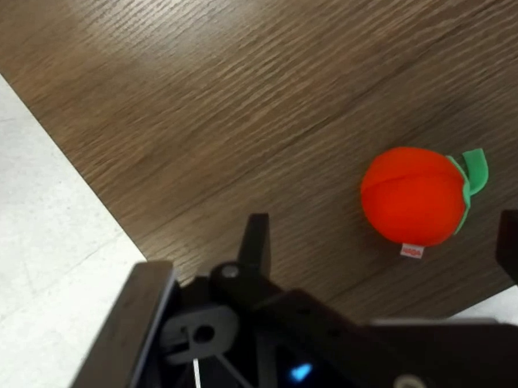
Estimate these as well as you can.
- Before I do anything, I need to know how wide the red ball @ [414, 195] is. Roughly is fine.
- About 6 centimetres
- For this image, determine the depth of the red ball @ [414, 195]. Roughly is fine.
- About 21 centimetres
